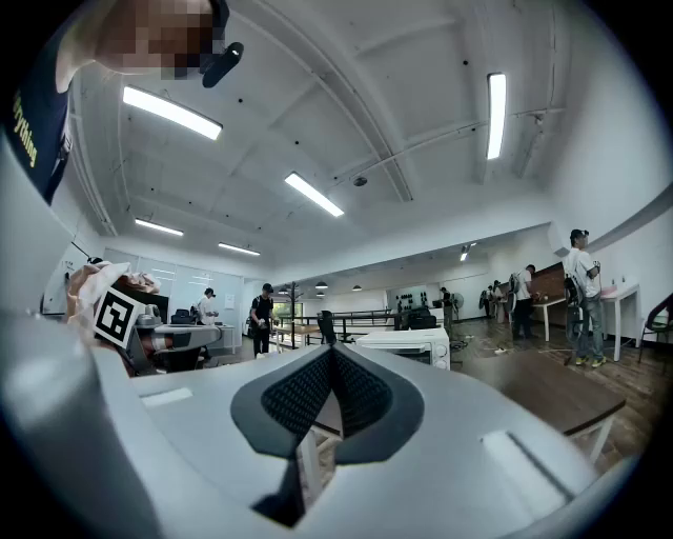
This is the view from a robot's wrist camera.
Query: Is the separation between the point at (424, 237) and the camera under 2 m? Format: JSON
Result: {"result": false}
Query: Distance from the point at (396, 217) to the point at (406, 192), in metres? Format: JSON
Result: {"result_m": 0.59}
Query: Of the toaster oven and the point at (426, 184), which has the smaller depth? Format: JSON
Result: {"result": "toaster oven"}
